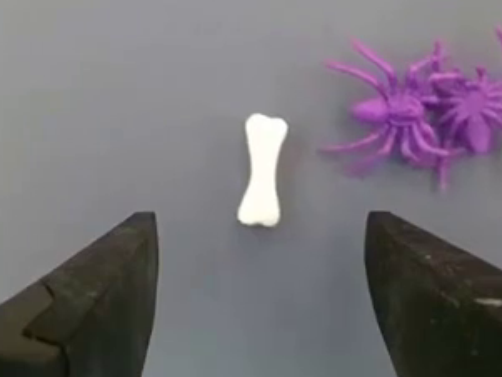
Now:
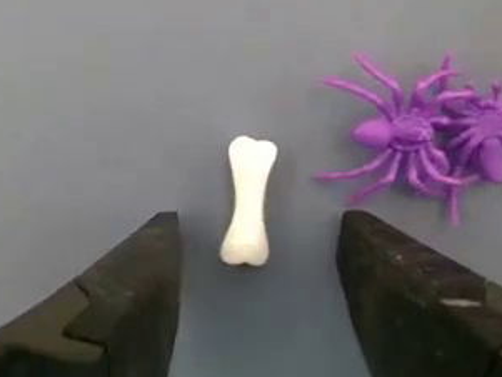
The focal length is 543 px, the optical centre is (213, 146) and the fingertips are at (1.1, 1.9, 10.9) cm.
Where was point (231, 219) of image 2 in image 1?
[247, 187]
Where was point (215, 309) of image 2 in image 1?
[232, 269]
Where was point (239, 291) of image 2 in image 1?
[255, 251]
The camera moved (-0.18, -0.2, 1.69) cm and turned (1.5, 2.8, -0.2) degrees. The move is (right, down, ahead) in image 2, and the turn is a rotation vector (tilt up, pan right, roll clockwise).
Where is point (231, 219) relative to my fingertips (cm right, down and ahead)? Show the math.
In image 1: (247, 187)
Lens distortion: small
Without the rotation = (247, 187) rotated by (-1.5, -2.8, 0.2) degrees = (220, 201)
Disparity in y = 201 - 219 = -18 px
Pixels from centre = 201 - 146 = 55 px
Depth = (focal length · move down - pixels from centre · move ahead) / disparity = (543 · (-0.2) - 55 · 1.69) / (-18) = (-108.6 - 92.95) / (-18) = -201.55 / (-18) = 11.2 cm
Right of the camera = (x - centre x) · depth / focal length = (231 - 213) · 11.2 / 543 = 0.4 cm
Down from the camera = (y - centre y) · depth / focal length = (219 - 146) · 11.2 / 543 = 1.5 cm
Offset = (right, down, depth) - fingertips = (0.4, 1.5, 11.2) - (1.1, 1.9, 10.9) = (-0.7, -0.4, 0.3) cm
Is that point where the fingertips would close? yes
